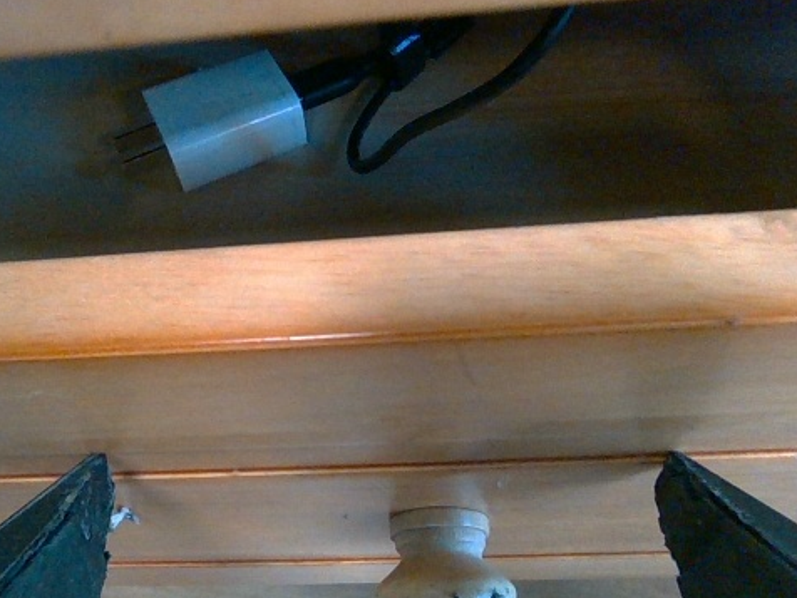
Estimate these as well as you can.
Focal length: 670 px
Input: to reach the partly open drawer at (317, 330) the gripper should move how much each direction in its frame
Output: 0.8 centimetres left; 3.3 centimetres up; 1.5 centimetres back
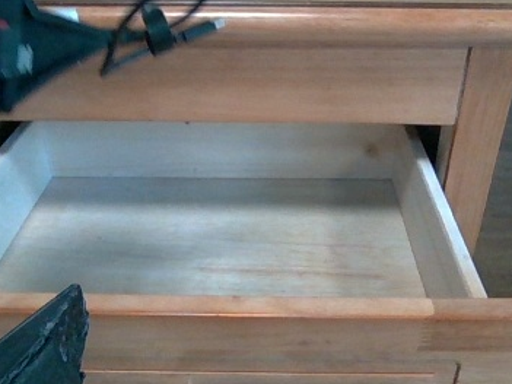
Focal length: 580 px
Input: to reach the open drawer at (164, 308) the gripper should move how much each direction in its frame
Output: 5.6 centimetres left; 12.3 centimetres down; 12.7 centimetres forward
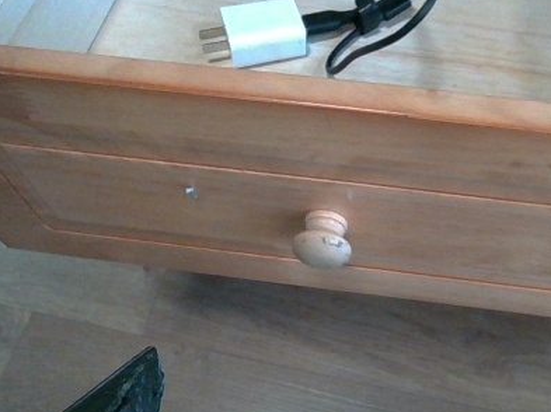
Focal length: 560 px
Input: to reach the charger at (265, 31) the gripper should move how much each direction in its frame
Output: 4.9 centimetres left; 1.1 centimetres up; 26.2 centimetres forward
